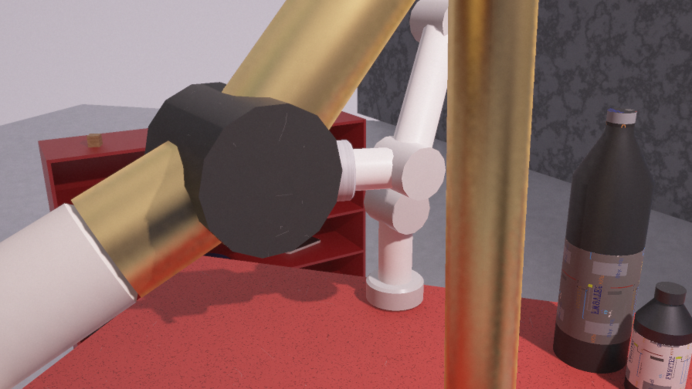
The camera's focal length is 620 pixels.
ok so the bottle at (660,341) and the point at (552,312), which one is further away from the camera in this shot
point at (552,312)
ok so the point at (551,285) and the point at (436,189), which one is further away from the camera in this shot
point at (551,285)
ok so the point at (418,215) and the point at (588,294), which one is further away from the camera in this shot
point at (418,215)
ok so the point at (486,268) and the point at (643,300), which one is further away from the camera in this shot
point at (643,300)
